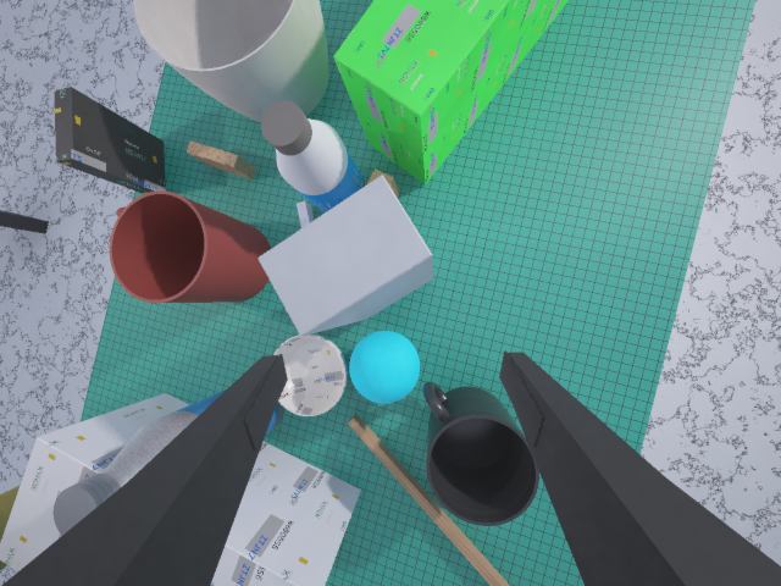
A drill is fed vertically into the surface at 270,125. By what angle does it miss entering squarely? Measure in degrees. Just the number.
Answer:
0
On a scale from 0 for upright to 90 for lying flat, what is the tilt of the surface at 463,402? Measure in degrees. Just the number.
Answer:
0
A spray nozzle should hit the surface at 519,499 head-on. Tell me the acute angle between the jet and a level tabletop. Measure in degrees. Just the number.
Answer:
0
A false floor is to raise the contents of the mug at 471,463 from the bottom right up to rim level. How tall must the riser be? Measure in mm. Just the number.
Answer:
72
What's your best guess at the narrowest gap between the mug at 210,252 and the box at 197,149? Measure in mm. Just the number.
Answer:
51
